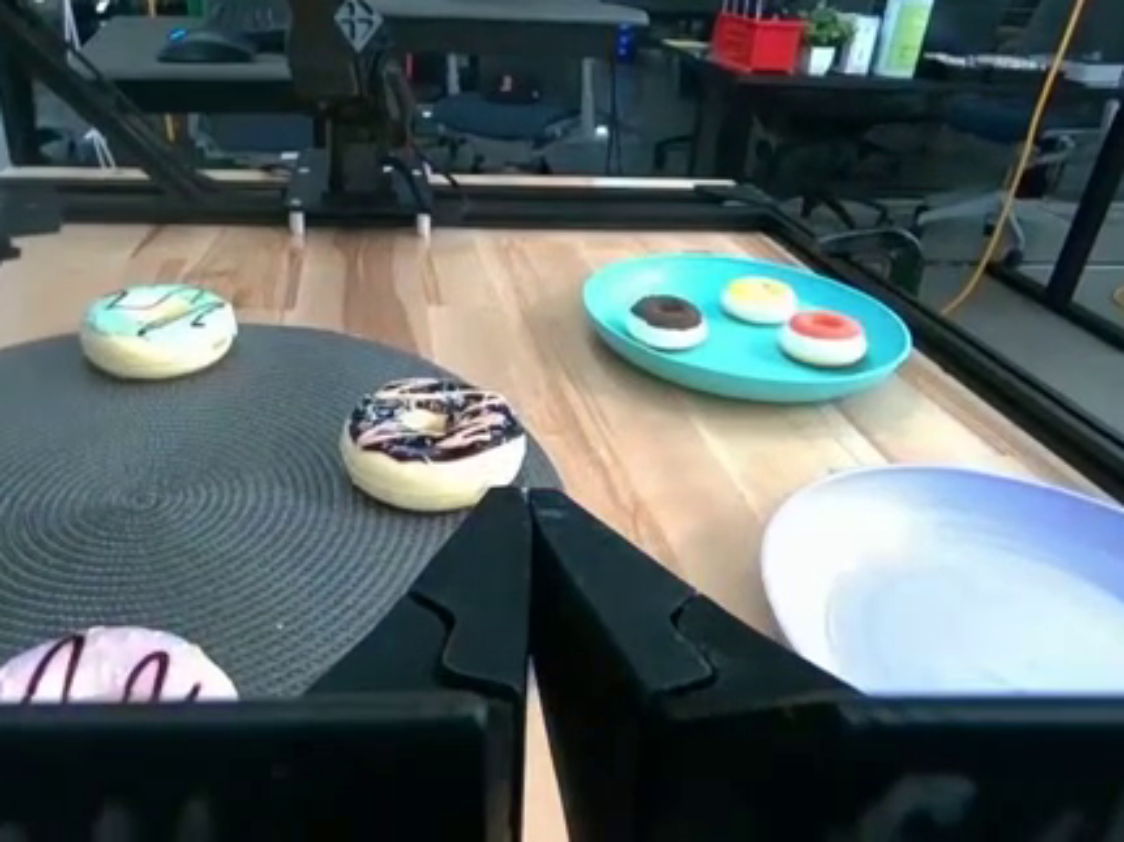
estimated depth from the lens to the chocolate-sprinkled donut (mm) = 380
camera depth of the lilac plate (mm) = 342
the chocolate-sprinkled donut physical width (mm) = 86
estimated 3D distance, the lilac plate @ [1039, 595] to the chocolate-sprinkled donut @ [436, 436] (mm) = 258
